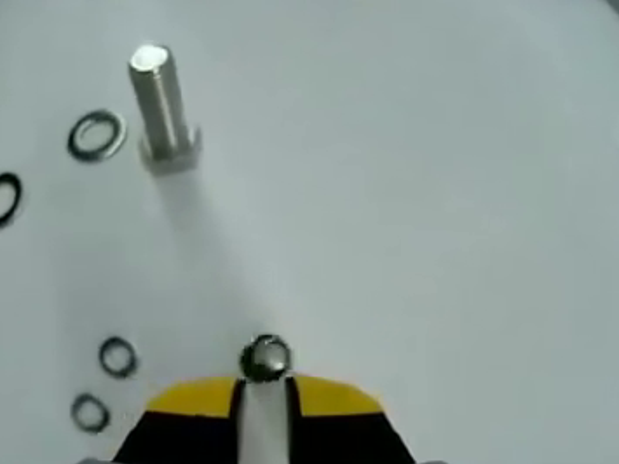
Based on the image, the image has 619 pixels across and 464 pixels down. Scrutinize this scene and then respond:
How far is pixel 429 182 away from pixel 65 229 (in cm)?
19.7

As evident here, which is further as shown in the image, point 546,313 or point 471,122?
point 471,122

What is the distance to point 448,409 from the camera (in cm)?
15.5

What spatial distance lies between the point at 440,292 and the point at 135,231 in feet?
0.50

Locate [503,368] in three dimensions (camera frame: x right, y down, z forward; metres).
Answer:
(0.104, 0.071, 0.167)

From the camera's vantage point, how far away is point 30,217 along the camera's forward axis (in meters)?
0.15

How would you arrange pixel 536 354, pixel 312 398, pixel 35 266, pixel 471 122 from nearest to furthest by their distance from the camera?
pixel 312 398 → pixel 35 266 → pixel 536 354 → pixel 471 122

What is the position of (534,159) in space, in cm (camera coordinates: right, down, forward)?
(16.4, -4.9, 22.8)

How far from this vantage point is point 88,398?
0.426 feet

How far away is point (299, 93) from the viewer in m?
0.21

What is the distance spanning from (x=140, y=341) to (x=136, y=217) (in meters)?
0.06

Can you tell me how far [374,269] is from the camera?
0.578 feet

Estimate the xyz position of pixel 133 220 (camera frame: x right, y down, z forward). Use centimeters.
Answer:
(-8.5, -0.5, 16.5)

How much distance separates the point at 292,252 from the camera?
0.566ft

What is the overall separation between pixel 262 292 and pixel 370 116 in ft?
0.40

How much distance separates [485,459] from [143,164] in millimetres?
236

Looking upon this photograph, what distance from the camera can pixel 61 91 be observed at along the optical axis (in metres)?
0.19

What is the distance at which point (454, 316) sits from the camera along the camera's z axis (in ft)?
0.57

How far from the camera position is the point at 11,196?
15.6cm

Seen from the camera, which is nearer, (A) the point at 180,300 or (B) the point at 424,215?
(A) the point at 180,300

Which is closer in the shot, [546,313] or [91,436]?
[91,436]

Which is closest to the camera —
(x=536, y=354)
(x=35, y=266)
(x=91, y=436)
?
(x=91, y=436)

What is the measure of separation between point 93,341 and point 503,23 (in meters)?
0.43
